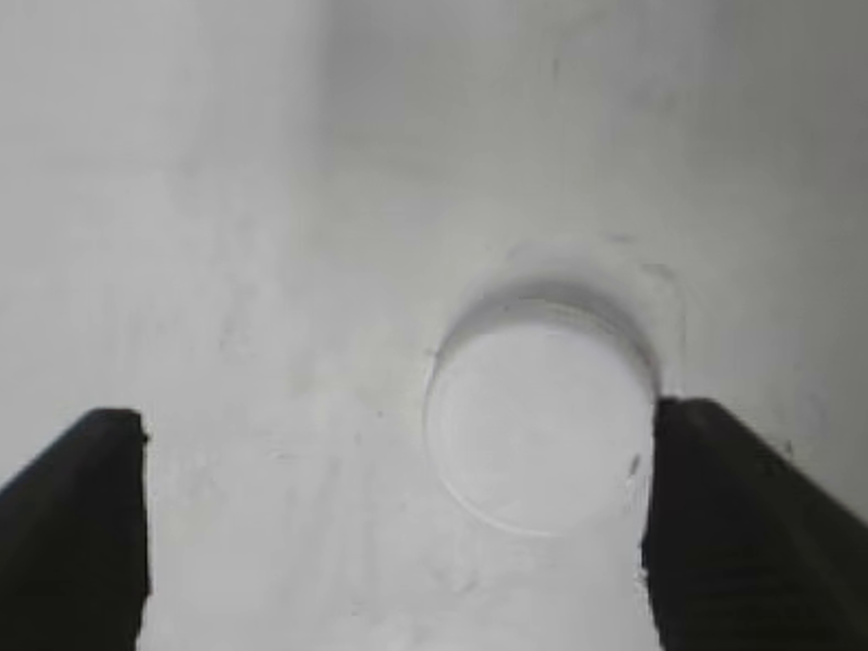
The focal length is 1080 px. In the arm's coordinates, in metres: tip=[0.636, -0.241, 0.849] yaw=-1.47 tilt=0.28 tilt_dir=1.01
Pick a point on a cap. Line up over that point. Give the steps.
Cap: at (541, 418)
Going straight down, the gripper lands at: (480, 308)
Offset right in the picture ≈ 0.012 m
Offset up in the picture ≈ -0.020 m
Picture right, in the arm's axes = (cos(yaw), sin(yaw)) = (cos(-1.47), sin(-1.47)) = (0.101, -0.995)
Picture up, in the arm's axes = (-sin(yaw), cos(yaw)) = (0.995, 0.101)
Move = offset right × picture right + offset up × picture up = 0.012 × (0.101, -0.995) + (-0.020) × (0.995, 0.101) = (-0.019, -0.014) m
Goal = tip + move = (0.636, -0.241) + (-0.019, -0.014) = (0.617, -0.255) m
Distance to move = √((-0.019)² + (-0.014)²) = 0.024 m
Lined up already (within 0.02 m)? 0.024 ≥ 0.02, so no
